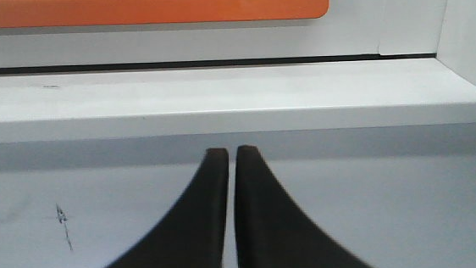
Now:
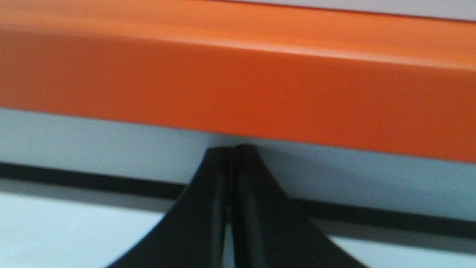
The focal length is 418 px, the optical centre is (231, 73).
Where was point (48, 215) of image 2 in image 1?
[75, 77]
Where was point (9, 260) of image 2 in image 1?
[64, 89]
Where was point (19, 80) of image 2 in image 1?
[71, 9]
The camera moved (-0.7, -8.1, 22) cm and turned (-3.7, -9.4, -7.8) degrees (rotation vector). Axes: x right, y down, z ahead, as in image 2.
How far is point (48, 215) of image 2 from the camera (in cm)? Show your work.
Same point in image 1: (75, 77)
Lens distortion: small
Without the rotation = (75, 77) rotated by (3.7, 9.4, 7.8) degrees = (151, 35)
Shift in y = 35 - 215 = -180 px
Pixels from centre = 35 - 73 = -38 px
Depth = (focal length × move down - pixels from centre × move ahead) / shift = (418 × (-8.1) - (-38) × 22) / (-180) = (-3385.8 - (-836)) / (-180) = -2549.8 / (-180) = 14.2 cm
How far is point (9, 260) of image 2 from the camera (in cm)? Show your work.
Same point in image 1: (64, 89)
Lens distortion: small
Without the rotation = (64, 89) rotated by (3.7, 9.4, 7.8) degrees = (140, 45)
Shift in y = 45 - 260 = -215 px
Pixels from centre = 45 - 73 = -28 px
Depth = (focal length × move down - pixels from centre × move ahead) / shift = (418 × (-8.1) - (-28) × 22) / (-215) = (-3385.8 - (-616)) / (-215) = -2769.8 / (-215) = 12.9 cm
